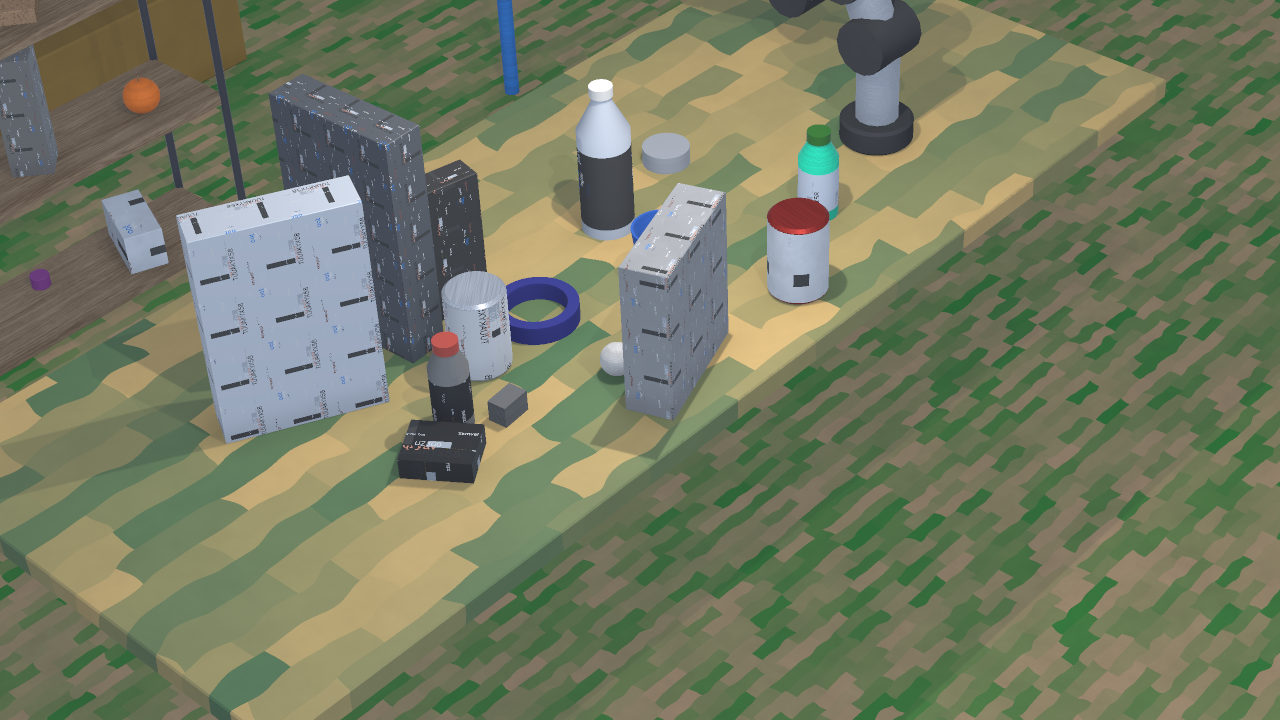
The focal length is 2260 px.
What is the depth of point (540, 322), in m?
2.670
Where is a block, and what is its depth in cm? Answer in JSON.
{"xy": [507, 405], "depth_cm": 254.6}
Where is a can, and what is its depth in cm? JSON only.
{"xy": [479, 322], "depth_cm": 256.9}
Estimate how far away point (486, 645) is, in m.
3.189
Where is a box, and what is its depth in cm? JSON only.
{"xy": [285, 307], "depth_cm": 247.4}
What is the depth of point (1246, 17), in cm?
445.7
